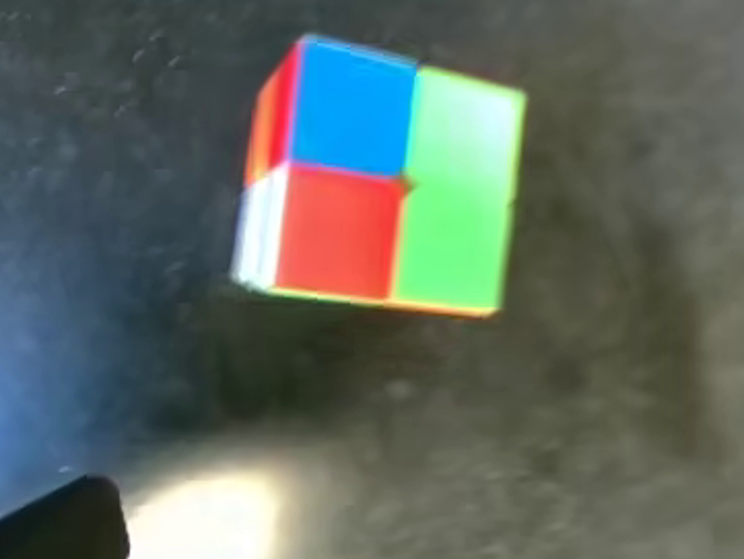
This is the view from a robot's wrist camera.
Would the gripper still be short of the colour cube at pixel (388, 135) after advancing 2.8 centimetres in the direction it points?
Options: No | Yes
Yes
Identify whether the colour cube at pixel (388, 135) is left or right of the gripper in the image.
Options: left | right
left
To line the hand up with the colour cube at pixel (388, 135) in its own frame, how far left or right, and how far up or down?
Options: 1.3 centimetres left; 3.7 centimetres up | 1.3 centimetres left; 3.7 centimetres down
1.3 centimetres left; 3.7 centimetres up
